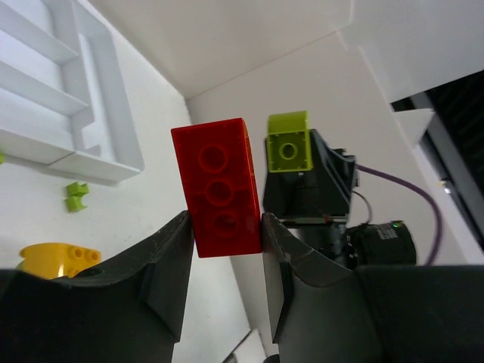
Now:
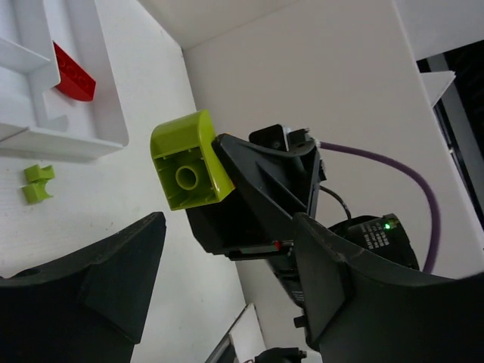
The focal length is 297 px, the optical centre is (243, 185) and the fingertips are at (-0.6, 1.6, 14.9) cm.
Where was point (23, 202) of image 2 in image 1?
[66, 210]
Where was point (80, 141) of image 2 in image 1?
[110, 164]
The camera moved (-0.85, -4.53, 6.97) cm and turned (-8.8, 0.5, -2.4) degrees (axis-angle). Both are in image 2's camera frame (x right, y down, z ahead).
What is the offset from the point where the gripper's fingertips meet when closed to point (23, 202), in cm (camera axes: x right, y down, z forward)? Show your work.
Match in image 1: (66, 210)
Lens distortion: small
With the camera's turn undone = (66, 210) rotated by (8.8, -0.5, 2.4) degrees = (62, 157)
Shift in y = 157 − 202 = -45 px
Pixels from centre = 157 − 185 = -28 px
Depth = (focal length × move down − pixels from centre × move ahead) ÷ shift = (297 × (-4.53) − (-28) × 6.97) ÷ (-45) = (-1345.41 − (-195.16)) ÷ (-45) = -1150.25 ÷ (-45) = 25.6 cm
Right of the camera ≈ -19.2 cm
Down from the camera ≈ 1.5 cm
From the fingertips = (right, down, depth) − fingertips = (-19.2, 1.5, 25.6) − (-0.6, 1.6, 14.9) = (-18.6, -0.1, 10.7) cm
Is that point where the fingertips would close? no
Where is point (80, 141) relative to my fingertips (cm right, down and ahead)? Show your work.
Match in image 1: (110, 164)
Lens distortion: small
With the camera's turn undone = (110, 164) rotated by (8.8, -0.5, 2.4) degrees = (106, 111)
Shift in y = 111 − 141 = -30 px
Pixels from centre = 111 − 185 = -74 px
Depth = (focal length × move down − pixels from centre × move ahead) ÷ shift = (297 × (-4.53) − (-74) × 6.97) ÷ (-30) = (-1345.41 − (-515.78)) ÷ (-30) = -829.63 ÷ (-30) = 27.7 cm
Right of the camera ≈ -15.3 cm
Down from the camera ≈ -4.2 cm
From the fingertips = (right, down, depth) − fingertips = (-15.3, -4.2, 27.7) − (-0.6, 1.6, 14.9) = (-14.7, -5.8, 12.8) cm
Is that point where the fingertips would close? no
